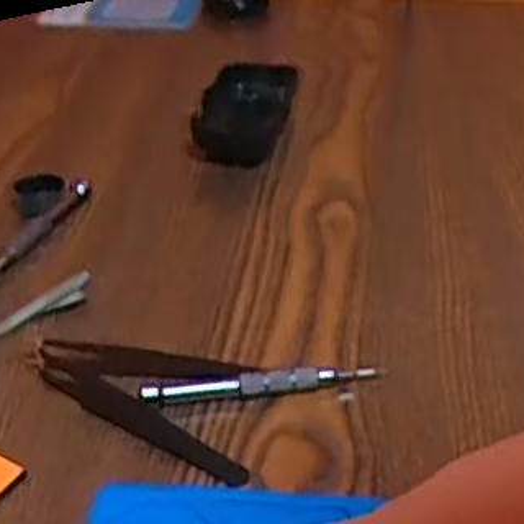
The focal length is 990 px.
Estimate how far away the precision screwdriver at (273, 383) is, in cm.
42.3
